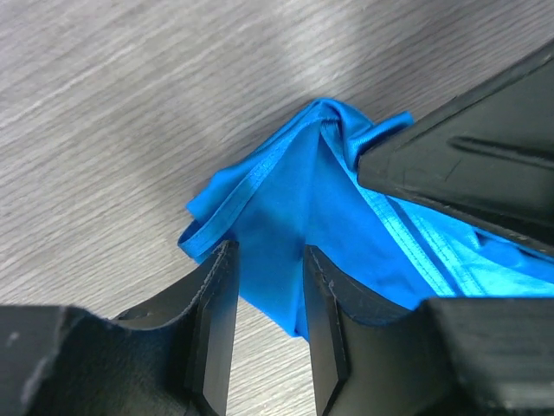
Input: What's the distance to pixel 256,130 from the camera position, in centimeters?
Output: 16.1
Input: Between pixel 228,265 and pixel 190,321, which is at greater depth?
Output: pixel 228,265
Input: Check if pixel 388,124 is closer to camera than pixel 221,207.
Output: yes
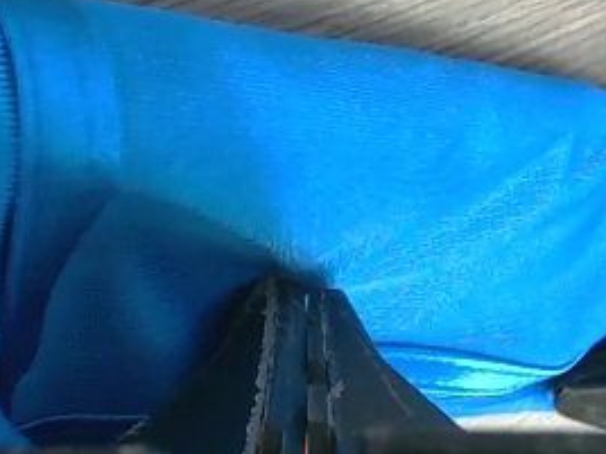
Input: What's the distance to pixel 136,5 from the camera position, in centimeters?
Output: 11.4
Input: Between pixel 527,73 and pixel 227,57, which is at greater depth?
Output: pixel 527,73
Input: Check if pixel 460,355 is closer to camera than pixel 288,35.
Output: no
